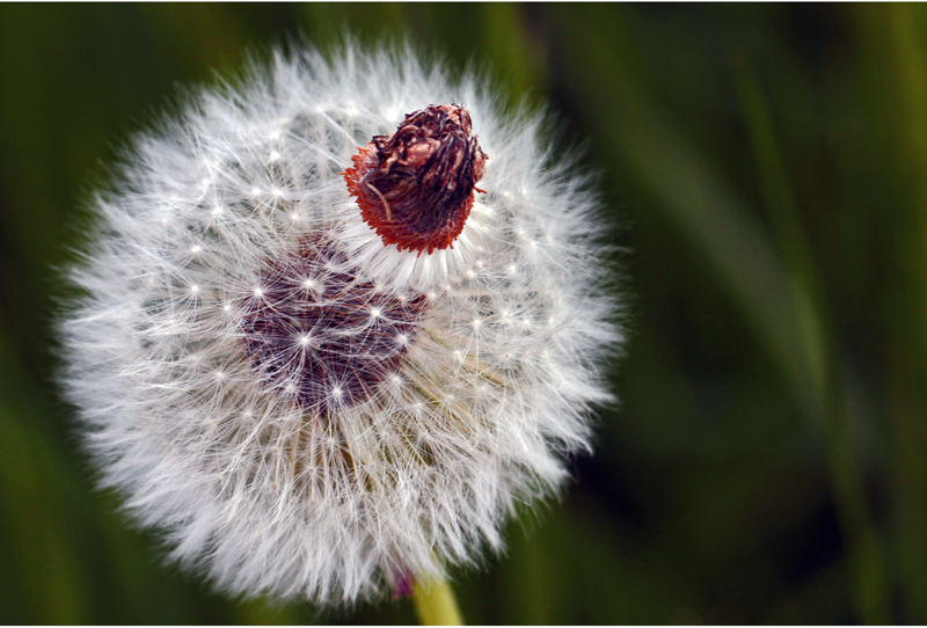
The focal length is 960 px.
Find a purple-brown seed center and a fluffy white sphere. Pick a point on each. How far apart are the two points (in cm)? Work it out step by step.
Purple-brown seed center: at (326, 328), depth ≈ 7.6 cm
Fluffy white sphere: at (335, 335), depth ≈ 7.6 cm
Gap in the image plane ≈ 0.1 cm
Depth gap = 7.6 − 7.6 = 0.0 cm
Distance = √(gap in the image plane² + depth gap²) = √(0.1² + 0.0²) = 0.1 cm
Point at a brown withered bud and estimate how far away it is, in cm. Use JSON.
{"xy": [420, 179], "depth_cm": 6.8}
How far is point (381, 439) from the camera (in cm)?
7.7
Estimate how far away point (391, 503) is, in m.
0.08
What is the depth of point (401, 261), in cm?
7.5
